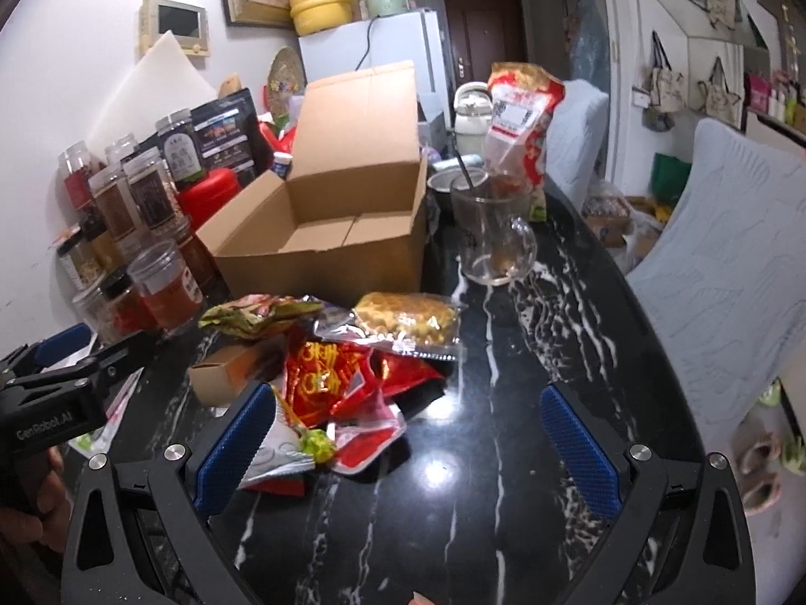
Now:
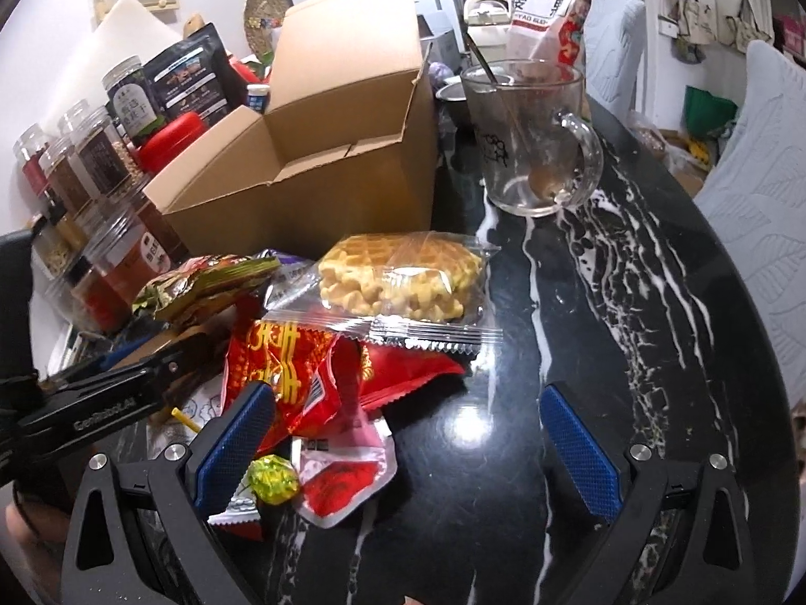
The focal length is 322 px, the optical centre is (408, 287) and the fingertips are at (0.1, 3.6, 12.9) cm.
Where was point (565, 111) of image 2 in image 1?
[516, 217]
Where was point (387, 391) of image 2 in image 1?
[397, 387]
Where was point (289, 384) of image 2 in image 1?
[333, 381]
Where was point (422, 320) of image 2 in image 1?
[421, 344]
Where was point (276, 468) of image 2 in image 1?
[322, 437]
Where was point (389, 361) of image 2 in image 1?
[398, 369]
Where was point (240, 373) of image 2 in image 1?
[292, 376]
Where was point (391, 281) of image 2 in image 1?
[404, 321]
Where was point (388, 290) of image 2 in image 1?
[402, 326]
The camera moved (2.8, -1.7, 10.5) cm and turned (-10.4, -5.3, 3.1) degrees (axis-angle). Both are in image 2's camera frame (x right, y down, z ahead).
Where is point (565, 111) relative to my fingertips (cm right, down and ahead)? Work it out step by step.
Match in image 1: (516, 217)
Lens distortion: too large to triangulate
Depth by eye ≈ 15.9 cm
Right of the camera ≈ 9.7 cm
Down from the camera ≈ -10.8 cm
Offset = (right, down, depth) - fingertips = (9.7, -10.8, 15.9) - (0.1, 3.6, 12.9) = (9.6, -14.4, 3.0) cm
Between the fingers? no
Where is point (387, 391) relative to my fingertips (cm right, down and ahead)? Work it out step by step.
Match in image 1: (397, 387)
Lens distortion: small
With the camera's turn undone = (397, 387) rotated by (10.4, 5.3, -3.1) degrees = (430, 325)
Shift in y = 325 - 391 = -66 px
Pixels from centre = 325 - 287 = 38 px
Depth = (focal length · move down - pixels from centre · move ahead) / shift = (322 · (-1.7) - 38 · 10.5) / (-66) = (-547.4 - 399) / (-66) = -946.4 / (-66) = 14.3 cm
Right of the camera ≈ -0.9 cm
Down from the camera ≈ 4.8 cm
Offset = (right, down, depth) - fingertips = (-0.9, 4.8, 14.3) - (0.1, 3.6, 12.9) = (-1.0, 1.2, 1.4) cm
Between the fingers? maybe
